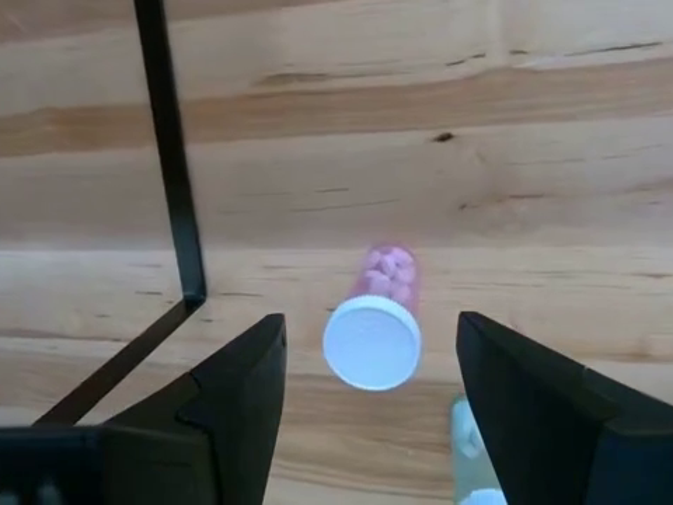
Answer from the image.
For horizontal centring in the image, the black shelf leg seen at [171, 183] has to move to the right.
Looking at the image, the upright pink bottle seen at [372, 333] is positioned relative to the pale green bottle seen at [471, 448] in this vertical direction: up.
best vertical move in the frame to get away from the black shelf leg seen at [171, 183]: down
